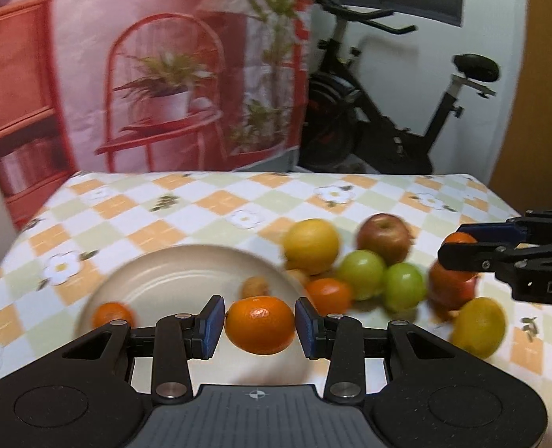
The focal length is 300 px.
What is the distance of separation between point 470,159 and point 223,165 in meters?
1.194

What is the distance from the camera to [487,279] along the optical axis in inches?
12.02

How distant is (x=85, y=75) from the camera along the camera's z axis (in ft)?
1.736

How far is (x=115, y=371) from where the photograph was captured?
0.065m

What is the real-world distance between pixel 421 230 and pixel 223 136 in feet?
2.630

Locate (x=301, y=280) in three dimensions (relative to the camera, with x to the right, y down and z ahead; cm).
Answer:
(2.4, 5.1, 26.4)

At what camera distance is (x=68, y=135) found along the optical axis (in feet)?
1.834

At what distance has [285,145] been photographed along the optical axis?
1326 millimetres

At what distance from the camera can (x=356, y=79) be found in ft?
3.936

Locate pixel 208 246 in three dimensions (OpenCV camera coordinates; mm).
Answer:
(-66, 22, 284)

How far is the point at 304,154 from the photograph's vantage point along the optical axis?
151.6 centimetres

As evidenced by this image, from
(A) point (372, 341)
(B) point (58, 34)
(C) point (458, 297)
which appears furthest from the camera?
(B) point (58, 34)

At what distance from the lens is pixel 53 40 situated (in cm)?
41.5

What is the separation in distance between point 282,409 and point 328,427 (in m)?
0.011

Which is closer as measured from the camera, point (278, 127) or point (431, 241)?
point (431, 241)

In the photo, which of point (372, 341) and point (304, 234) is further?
point (304, 234)

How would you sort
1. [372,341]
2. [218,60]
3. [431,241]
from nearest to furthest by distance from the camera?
1. [372,341]
2. [431,241]
3. [218,60]

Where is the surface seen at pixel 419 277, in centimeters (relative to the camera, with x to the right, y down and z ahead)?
(13.5, 4.9, 25.1)

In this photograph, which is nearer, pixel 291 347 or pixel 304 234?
pixel 291 347

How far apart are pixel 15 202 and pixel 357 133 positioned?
136.1 cm

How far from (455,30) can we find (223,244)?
1477 millimetres

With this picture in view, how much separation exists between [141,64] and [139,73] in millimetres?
26

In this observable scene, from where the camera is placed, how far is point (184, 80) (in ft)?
2.540
